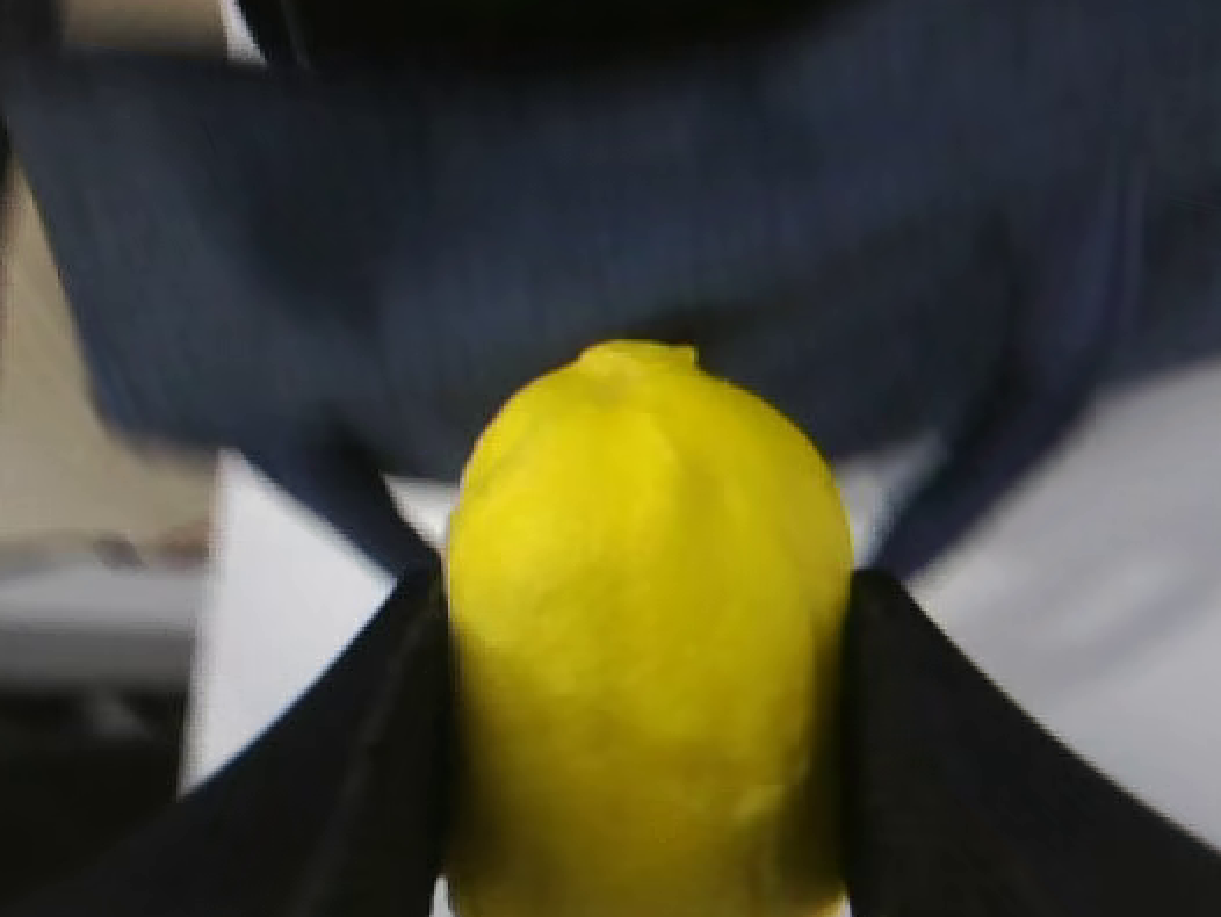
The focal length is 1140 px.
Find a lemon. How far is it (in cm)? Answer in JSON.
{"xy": [653, 537], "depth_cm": 10.0}
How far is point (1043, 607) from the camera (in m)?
0.284
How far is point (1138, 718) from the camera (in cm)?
27.0
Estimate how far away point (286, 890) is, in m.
0.066
